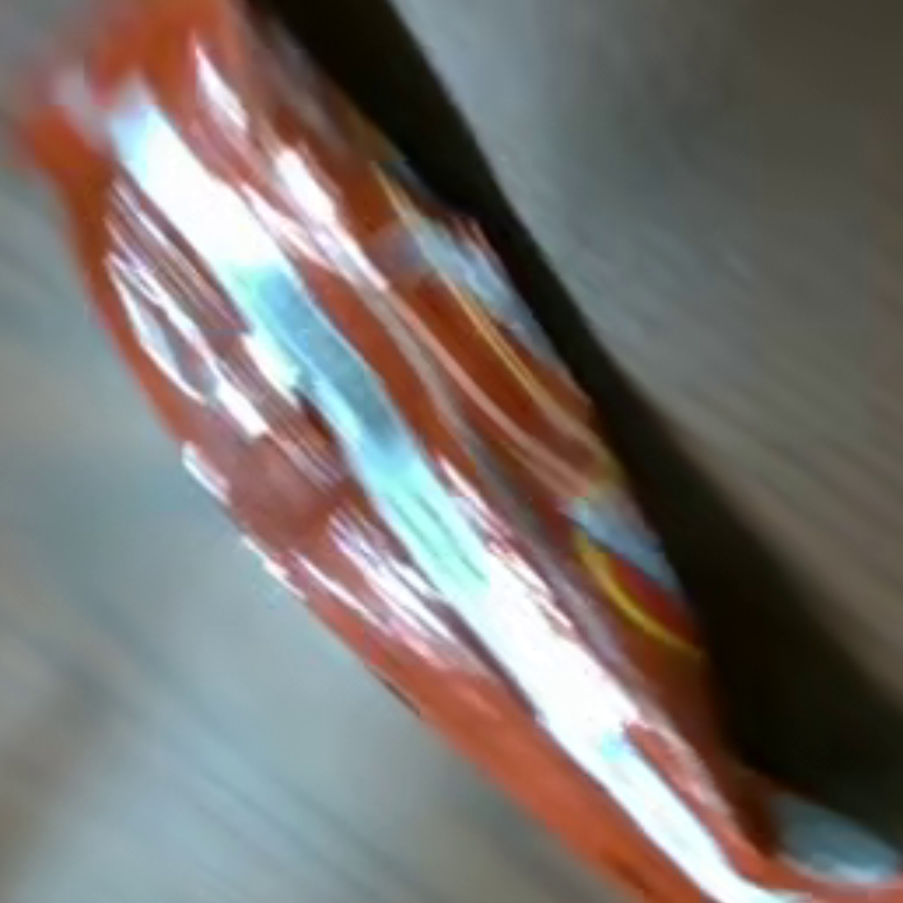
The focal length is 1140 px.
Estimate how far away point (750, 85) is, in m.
0.126
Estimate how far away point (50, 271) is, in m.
0.171
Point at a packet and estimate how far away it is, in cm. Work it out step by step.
Position in the image: (421, 582)
Edges: (309, 608), (587, 401)
Apparent span = sqrt((587 - 309)^2 + (608 - 401)^2) = 347 px
Real span ≈ 4.7 cm
Distance = focal length * real span / apparent span = 1140 * 4.7 / 347 = 15.4 cm
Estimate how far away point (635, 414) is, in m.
0.154
